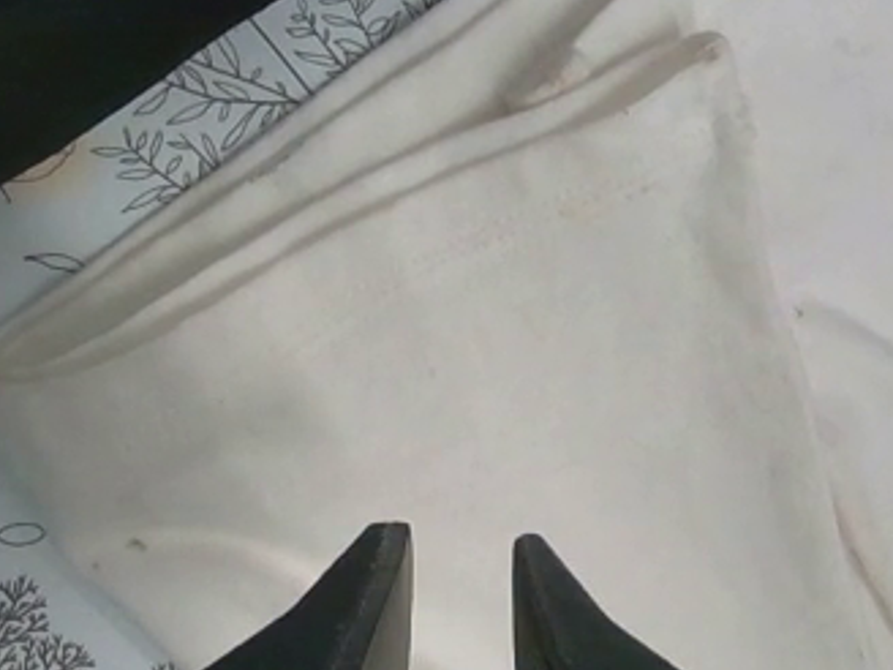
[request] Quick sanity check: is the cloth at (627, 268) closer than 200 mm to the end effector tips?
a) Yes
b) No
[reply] a) Yes
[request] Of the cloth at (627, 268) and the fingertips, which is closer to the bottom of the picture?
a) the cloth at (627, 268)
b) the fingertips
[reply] b) the fingertips
